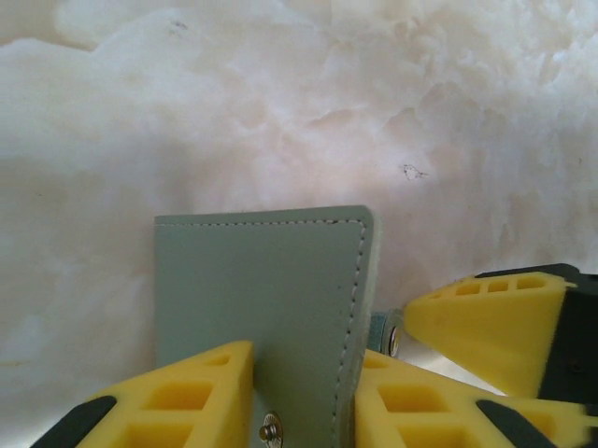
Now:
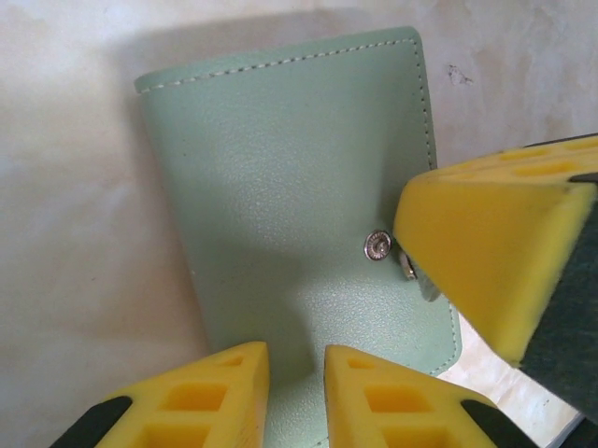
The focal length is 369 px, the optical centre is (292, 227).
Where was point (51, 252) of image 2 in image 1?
[92, 319]
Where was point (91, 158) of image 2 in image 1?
[122, 255]
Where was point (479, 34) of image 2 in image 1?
[431, 137]
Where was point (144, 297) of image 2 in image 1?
[153, 351]
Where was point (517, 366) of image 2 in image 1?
moved
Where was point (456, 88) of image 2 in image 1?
[412, 181]
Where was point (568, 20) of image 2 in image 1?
[521, 115]
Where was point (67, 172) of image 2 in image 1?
[106, 265]
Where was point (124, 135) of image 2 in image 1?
[144, 239]
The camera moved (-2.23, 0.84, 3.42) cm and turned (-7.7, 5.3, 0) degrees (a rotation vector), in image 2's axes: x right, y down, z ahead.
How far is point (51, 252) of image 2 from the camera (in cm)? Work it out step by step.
In image 1: (92, 319)
Lens distortion: small
With the camera's turn undone = (92, 319) rotated by (7.7, -5.3, 0) degrees = (51, 271)
Disparity in y = 271 - 252 = 19 px
Pixels from centre = 271 - 227 = 44 px
Depth = (focal length * move down - pixels from centre * move ahead) / disparity = (369 * 0.84 - 44 * 3.42) / 19 = (309.96 - 150.48) / 19 = 159.48 / 19 = 8.4 cm
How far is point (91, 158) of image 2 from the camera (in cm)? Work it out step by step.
In image 1: (122, 255)
Lens distortion: small
With the camera's turn undone = (122, 255) rotated by (7.7, -5.3, 0) degrees = (79, 205)
Disparity in y = 205 - 158 = 47 px
Pixels from centre = 205 - 227 = -22 px
Depth = (focal length * move down - pixels from centre * move ahead) / disparity = (369 * 0.84 - (-22) * 3.42) / 47 = (309.96 - (-75.24)) / 47 = 385.2 / 47 = 8.2 cm
